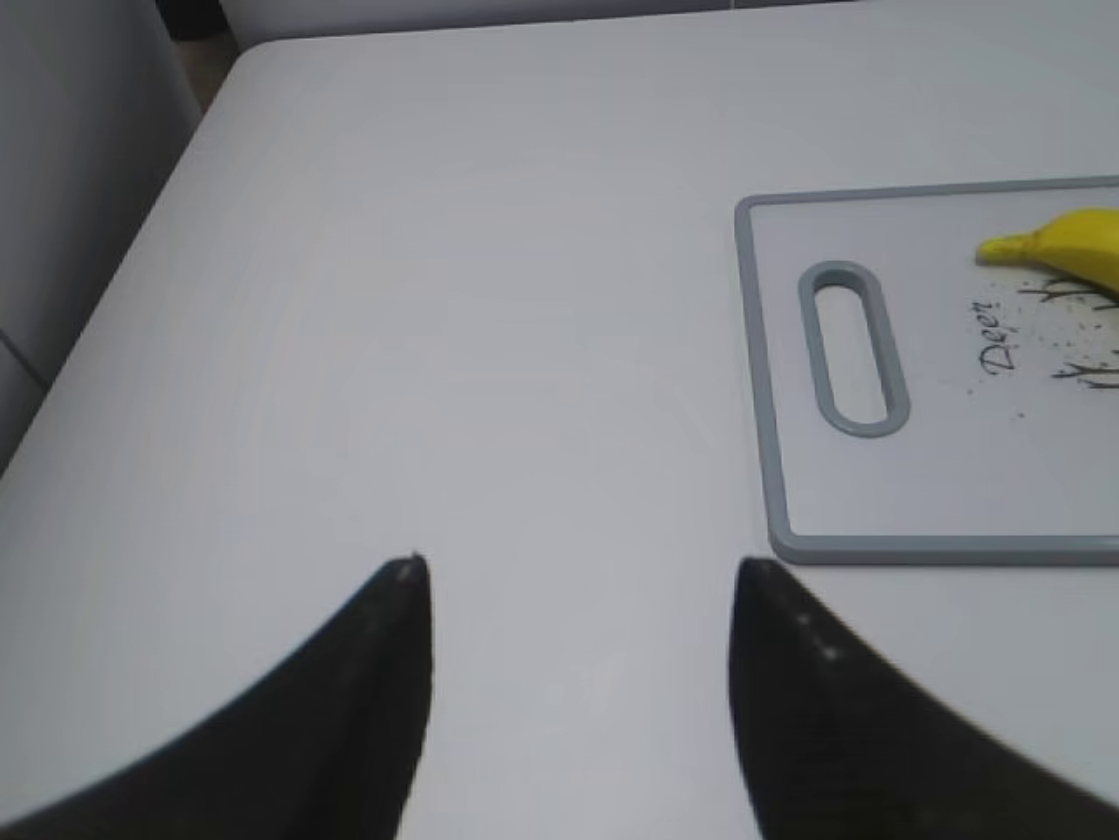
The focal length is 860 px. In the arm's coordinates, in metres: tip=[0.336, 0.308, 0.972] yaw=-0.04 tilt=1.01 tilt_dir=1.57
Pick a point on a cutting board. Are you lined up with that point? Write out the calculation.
Cutting board: pixel (976, 455)
Spot straight below the gripper: below the image
Gap right in the image ≈ 0.162 m
Gap up in the image ≈ 0.161 m
Image right, in the arm's axes = (cos(yaw), sin(yaw)) = (cos(-0.04), sin(-0.04)) = (0.999, -0.040)
Image up, in the arm's axes = (-sin(yaw), cos(yaw)) = (0.040, 0.999)
Move = gap right × image right + gap up × image up = 0.162 × (0.999, -0.040) + 0.161 × (0.040, 0.999) = (0.168, 0.154) m
Goal = tip + move = (0.336, 0.308) + (0.168, 0.154) = (0.504, 0.462) m
Distance to move = √(0.168² + 0.154²) = 0.228 m
Lined up (within 0.02 m)? 0.228 ≥ 0.02, so no
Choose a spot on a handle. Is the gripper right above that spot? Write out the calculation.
Handle: pixel (848, 275)
Spot straight below the gripper: below the image
Gap right in the image ≈ 0.131 m
Gap up in the image ≈ 0.277 m
Image right, in the arm's axes = (cos(yaw), sin(yaw)) = (cos(-0.04), sin(-0.04)) = (0.999, -0.040)
Image up, in the arm's axes = (-sin(yaw), cos(yaw)) = (0.040, 0.999)
Move = gap right × image right + gap up × image up = 0.131 × (0.999, -0.040) + 0.277 × (0.040, 0.999) = (0.142, 0.271) m
Goal = tip + move = (0.336, 0.308) + (0.142, 0.271) = (0.478, 0.579) m
Distance to move = √(0.142² + 0.271²) = 0.306 m
Lined up (within 0.02 m)? 0.306 ≥ 0.02, so no
